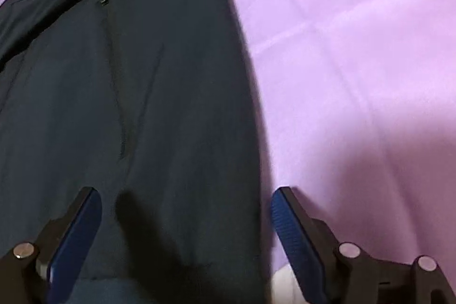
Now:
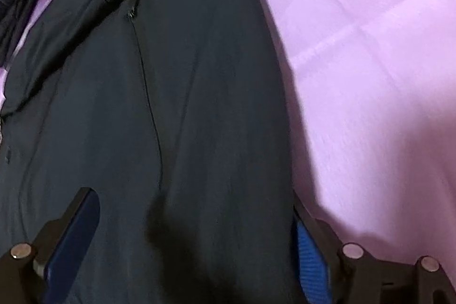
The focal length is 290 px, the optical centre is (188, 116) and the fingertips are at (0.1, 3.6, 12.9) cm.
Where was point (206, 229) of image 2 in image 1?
[168, 207]
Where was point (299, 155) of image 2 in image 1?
[259, 136]
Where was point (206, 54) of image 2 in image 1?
[171, 41]
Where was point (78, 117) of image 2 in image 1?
[40, 95]
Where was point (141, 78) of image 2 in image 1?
[108, 61]
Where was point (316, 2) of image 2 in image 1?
[277, 2]
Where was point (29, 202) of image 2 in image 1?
out of view
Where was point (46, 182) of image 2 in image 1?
[3, 157]
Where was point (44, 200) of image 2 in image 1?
[3, 180]
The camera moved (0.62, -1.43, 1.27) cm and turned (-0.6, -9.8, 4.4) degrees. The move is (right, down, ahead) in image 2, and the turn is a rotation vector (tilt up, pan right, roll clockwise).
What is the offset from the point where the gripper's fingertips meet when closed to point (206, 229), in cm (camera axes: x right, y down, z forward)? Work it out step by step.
Same point in image 1: (168, 207)
Lens distortion: too large to triangulate
Depth ≈ 11.9 cm
Right of the camera ≈ 0.8 cm
Down from the camera ≈ 4.9 cm
From the fingertips = (right, down, depth) - fingertips = (0.8, 4.9, 11.9) - (0.1, 3.6, 12.9) = (0.7, 1.3, -1.0) cm
Is that point where the fingertips would close? yes
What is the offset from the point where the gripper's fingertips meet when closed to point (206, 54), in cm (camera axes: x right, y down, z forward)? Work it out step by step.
Same point in image 1: (171, 41)
Lens distortion: too large to triangulate
Depth ≈ 16.1 cm
Right of the camera = (x - centre x) · depth / focal length = (206 - 188) · 16.1 / 290 = 1.0 cm
Down from the camera = (y - centre y) · depth / focal length = (54 - 116) · 16.1 / 290 = -3.4 cm
From the fingertips = (right, down, depth) - fingertips = (1.0, -3.4, 16.1) - (0.1, 3.6, 12.9) = (0.9, -7.0, 3.2) cm
Is that point where the fingertips would close? no
